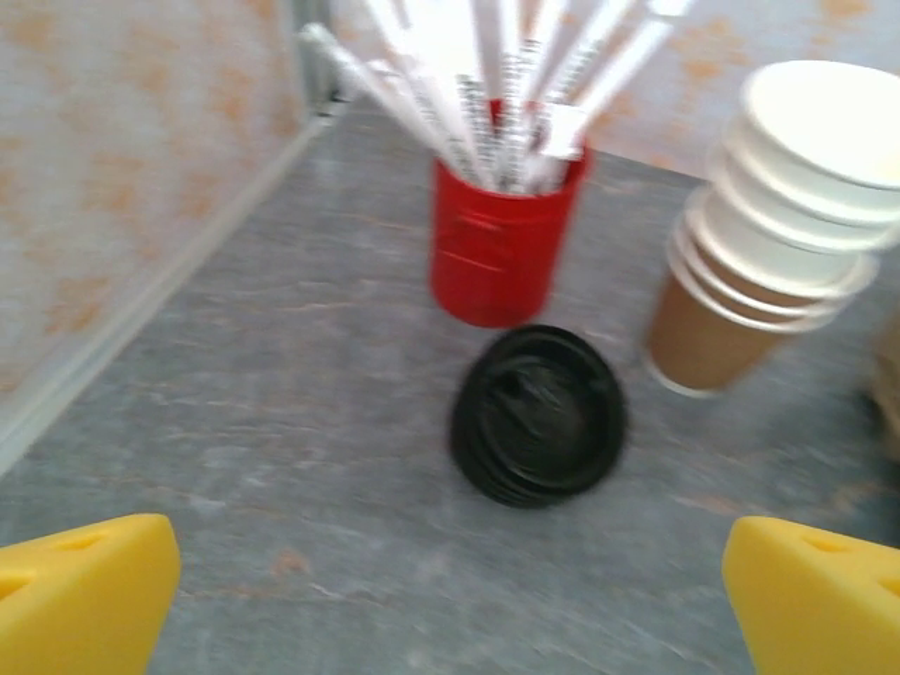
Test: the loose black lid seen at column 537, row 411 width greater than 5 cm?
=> Yep
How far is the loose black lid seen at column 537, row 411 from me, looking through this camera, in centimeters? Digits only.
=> 29.4
